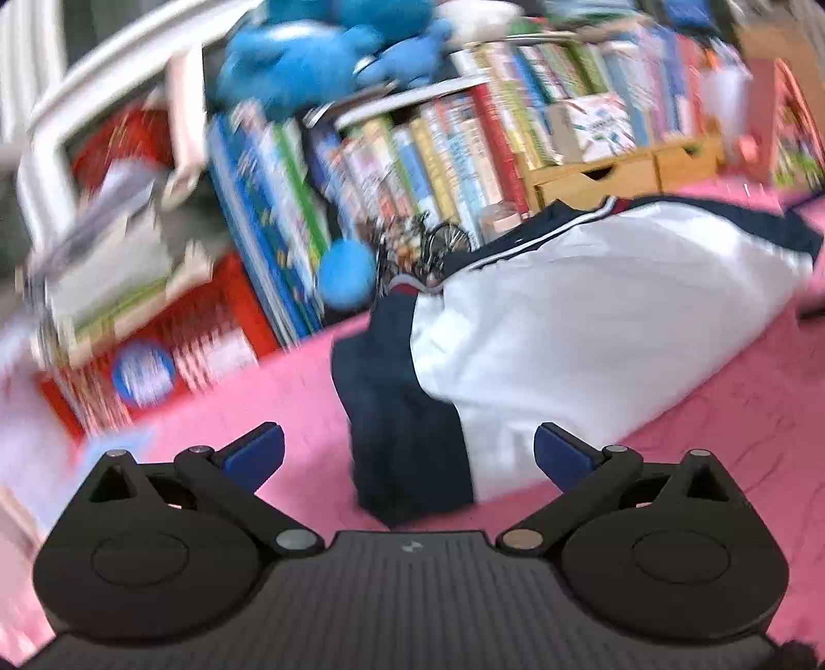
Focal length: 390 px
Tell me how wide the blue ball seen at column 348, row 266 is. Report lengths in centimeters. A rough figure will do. ~6 cm
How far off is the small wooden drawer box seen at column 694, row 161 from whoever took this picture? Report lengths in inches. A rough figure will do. ~19 in
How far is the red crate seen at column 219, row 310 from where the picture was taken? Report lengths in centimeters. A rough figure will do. ~38 cm
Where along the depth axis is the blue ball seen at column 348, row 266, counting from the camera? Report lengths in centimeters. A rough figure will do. ~40 cm
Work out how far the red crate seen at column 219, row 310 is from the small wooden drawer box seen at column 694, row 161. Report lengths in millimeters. ~744 mm
